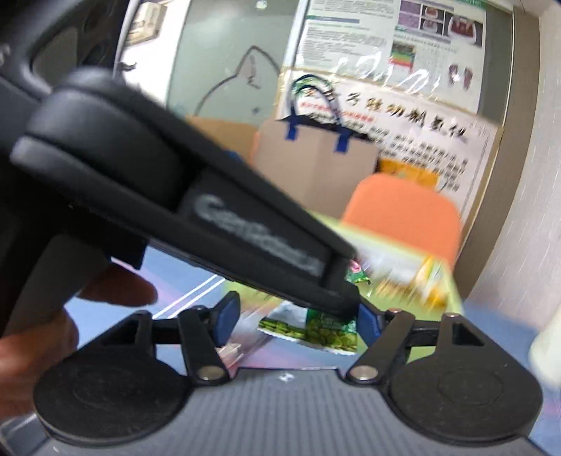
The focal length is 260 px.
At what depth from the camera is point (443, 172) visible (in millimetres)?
891

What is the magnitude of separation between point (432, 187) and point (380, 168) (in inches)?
9.17

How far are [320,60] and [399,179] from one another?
67.3 centimetres

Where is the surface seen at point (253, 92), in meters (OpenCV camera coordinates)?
(-0.183, -0.714, 1.167)

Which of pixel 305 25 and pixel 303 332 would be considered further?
pixel 305 25

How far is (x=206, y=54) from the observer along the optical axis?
119.8cm

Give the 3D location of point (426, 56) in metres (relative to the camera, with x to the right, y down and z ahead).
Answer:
(0.543, -0.708, 0.753)

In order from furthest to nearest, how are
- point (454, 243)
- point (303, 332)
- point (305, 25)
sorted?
point (305, 25), point (454, 243), point (303, 332)

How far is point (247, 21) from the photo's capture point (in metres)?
1.038

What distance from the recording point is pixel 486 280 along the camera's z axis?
0.835 meters

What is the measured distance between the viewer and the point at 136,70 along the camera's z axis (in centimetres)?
147.7

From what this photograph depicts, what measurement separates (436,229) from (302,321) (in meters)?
0.681

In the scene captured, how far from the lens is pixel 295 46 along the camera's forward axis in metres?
0.963

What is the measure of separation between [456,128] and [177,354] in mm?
1090

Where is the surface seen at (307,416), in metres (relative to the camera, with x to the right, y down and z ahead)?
(0.004, 0.036, 0.043)

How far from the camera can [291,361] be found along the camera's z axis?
0.263 meters

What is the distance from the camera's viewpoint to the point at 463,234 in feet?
3.038

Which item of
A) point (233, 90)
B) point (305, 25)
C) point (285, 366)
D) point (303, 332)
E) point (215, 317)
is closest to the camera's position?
point (215, 317)

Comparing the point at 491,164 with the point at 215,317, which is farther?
the point at 491,164

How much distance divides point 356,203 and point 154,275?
572 mm

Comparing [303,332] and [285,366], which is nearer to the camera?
[303,332]

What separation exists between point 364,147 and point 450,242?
409 millimetres

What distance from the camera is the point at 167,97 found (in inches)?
55.21
